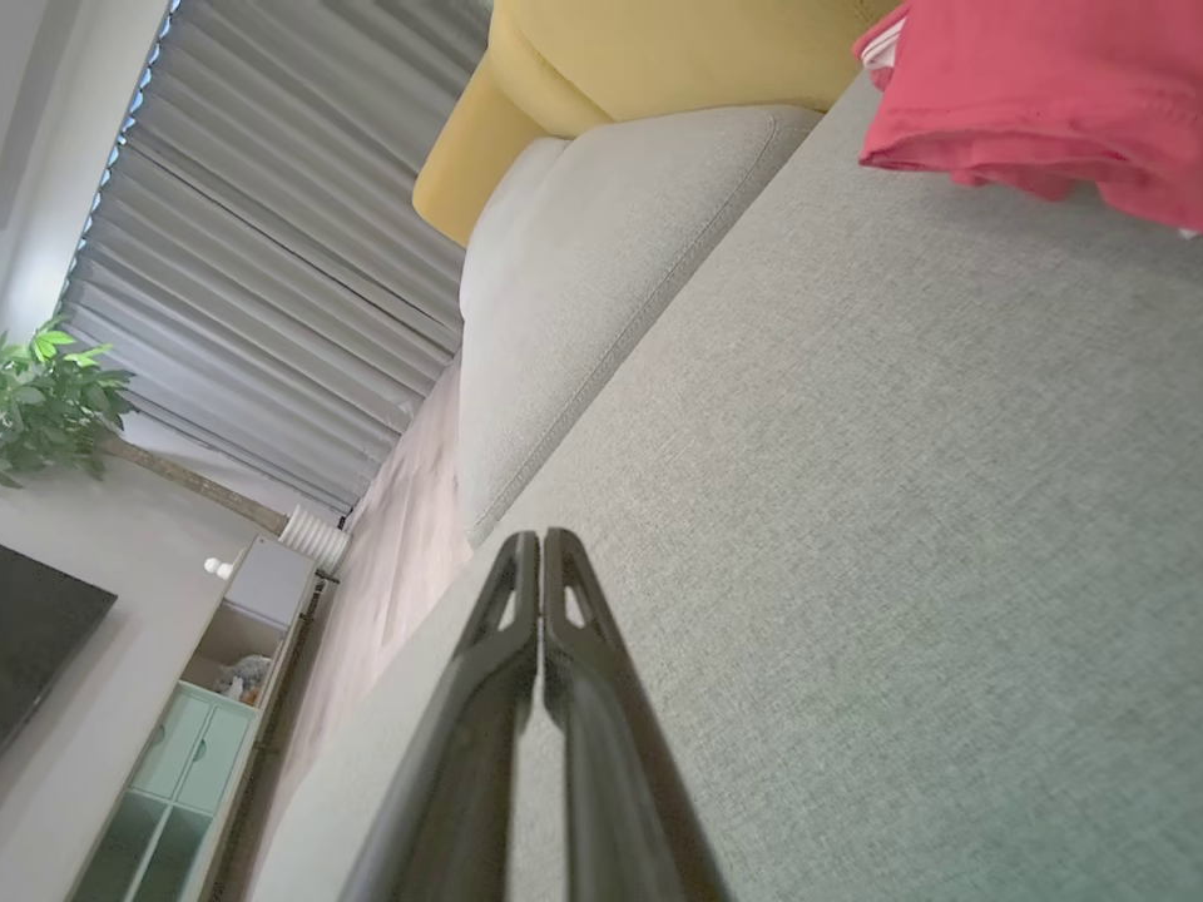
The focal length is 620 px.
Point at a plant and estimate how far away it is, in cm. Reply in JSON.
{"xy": [39, 401], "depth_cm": 280.5}
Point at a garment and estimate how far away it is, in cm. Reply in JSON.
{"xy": [1098, 107], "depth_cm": 12.8}
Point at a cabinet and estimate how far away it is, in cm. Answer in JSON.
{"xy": [197, 752], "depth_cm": 214.5}
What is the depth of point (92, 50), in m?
2.841
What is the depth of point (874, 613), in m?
0.174
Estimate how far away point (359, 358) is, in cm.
379.7
